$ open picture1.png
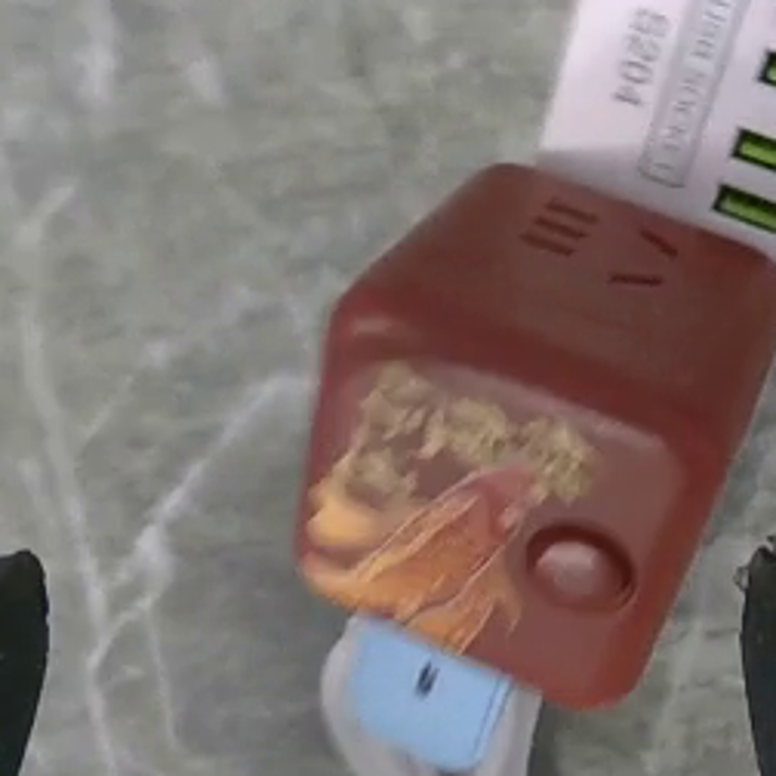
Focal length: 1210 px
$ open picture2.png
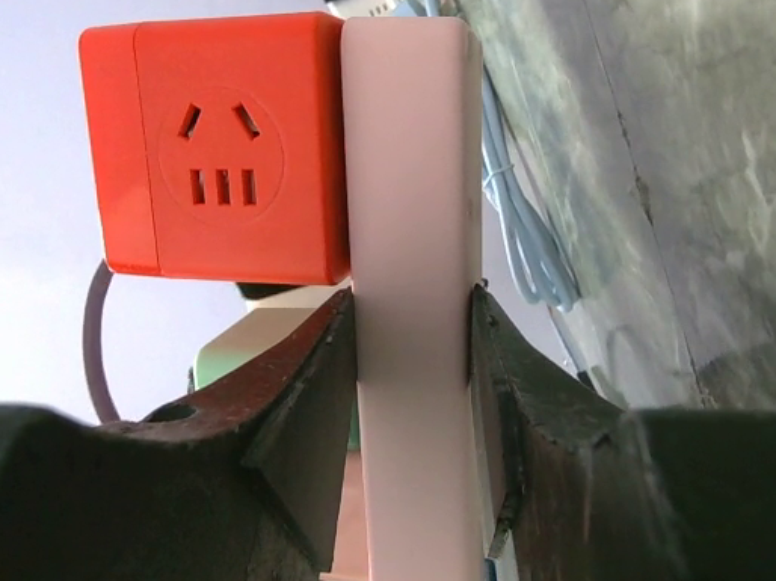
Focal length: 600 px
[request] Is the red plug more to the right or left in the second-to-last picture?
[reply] Right
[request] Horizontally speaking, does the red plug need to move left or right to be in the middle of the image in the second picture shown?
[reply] Right
